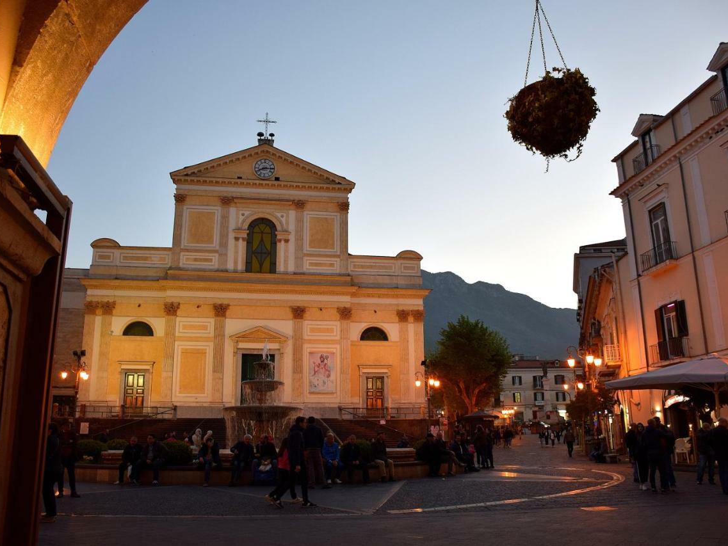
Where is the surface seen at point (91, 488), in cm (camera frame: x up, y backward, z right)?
(-488, -1523, -615)

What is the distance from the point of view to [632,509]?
30.9 ft

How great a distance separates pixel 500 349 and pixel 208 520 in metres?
43.4

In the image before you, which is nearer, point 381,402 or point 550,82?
point 550,82

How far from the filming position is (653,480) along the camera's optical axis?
1236cm

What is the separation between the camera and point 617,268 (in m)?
26.3

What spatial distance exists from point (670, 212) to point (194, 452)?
17.4 meters

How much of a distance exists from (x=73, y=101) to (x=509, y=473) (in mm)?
17068

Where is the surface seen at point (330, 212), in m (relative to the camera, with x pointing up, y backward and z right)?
(3.64, -39.91, -1.99)

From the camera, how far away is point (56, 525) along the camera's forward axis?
871 cm

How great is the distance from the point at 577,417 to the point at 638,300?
10.4 metres

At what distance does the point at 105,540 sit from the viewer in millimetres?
7271

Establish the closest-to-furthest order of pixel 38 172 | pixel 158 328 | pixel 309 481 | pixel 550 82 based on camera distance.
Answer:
pixel 38 172
pixel 550 82
pixel 309 481
pixel 158 328

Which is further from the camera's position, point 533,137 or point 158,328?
point 158,328

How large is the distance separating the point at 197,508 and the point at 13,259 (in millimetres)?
8516

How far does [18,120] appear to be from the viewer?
12.6 feet

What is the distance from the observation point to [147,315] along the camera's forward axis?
121 ft

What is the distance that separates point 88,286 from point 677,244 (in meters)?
29.3

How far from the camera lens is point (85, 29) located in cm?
408

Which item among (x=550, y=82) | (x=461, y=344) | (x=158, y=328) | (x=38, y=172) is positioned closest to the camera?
(x=38, y=172)

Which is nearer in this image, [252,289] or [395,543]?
[395,543]

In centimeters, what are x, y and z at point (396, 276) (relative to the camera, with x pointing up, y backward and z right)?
(-19, -3999, 193)

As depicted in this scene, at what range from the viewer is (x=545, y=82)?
5.12 m
